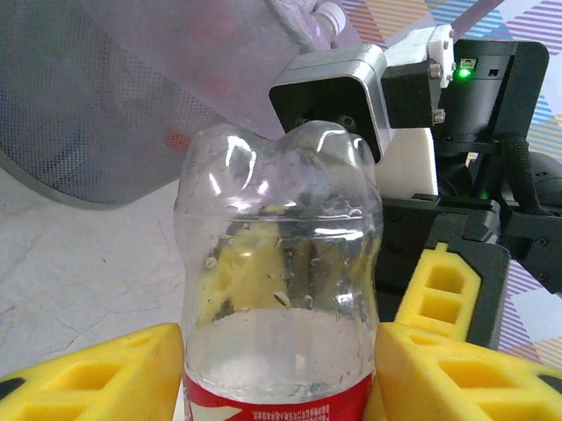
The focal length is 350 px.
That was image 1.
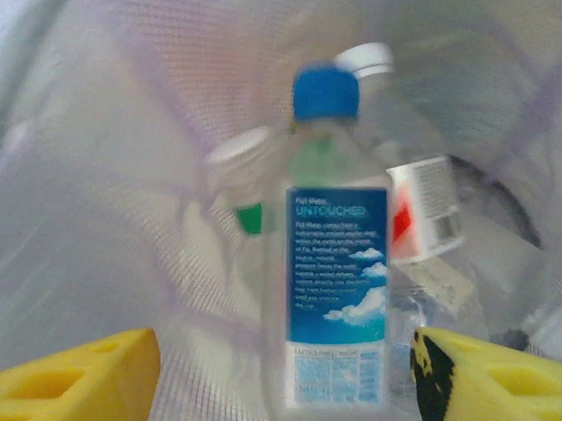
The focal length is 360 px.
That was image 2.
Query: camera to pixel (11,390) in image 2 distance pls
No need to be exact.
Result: 0.06 m
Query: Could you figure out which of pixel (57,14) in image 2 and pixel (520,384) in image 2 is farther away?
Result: pixel (57,14) in image 2
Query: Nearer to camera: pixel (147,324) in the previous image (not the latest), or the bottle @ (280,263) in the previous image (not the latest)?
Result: the bottle @ (280,263) in the previous image (not the latest)
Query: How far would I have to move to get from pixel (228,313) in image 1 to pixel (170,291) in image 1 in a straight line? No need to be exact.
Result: 0.35 m
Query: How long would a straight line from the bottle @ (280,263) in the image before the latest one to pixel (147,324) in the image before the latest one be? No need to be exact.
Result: 0.33 m
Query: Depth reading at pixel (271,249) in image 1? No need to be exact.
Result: 0.08 m
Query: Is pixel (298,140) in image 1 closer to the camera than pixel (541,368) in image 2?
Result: nope
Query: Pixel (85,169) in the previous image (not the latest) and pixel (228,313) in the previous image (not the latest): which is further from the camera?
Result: pixel (85,169) in the previous image (not the latest)
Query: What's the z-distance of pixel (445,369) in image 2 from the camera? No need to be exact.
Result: 0.07 m
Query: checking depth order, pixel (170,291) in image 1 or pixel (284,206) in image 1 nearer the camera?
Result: pixel (284,206) in image 1
